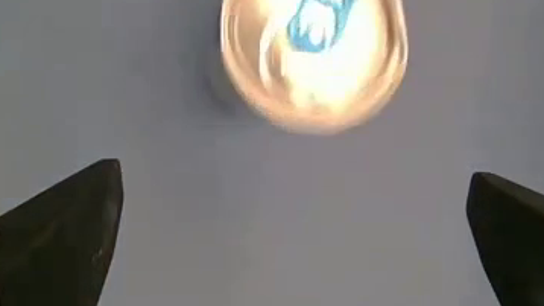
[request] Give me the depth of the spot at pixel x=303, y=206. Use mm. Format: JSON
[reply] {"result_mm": 270}
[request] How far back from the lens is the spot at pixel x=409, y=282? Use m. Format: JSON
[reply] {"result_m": 0.286}
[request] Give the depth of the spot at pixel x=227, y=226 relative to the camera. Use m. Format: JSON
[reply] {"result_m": 0.262}
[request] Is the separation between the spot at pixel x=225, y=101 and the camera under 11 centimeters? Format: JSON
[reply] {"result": false}
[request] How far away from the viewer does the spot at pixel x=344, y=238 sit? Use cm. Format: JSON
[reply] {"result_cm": 27.6}
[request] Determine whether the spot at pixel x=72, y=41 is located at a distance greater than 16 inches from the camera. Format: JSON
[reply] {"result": false}
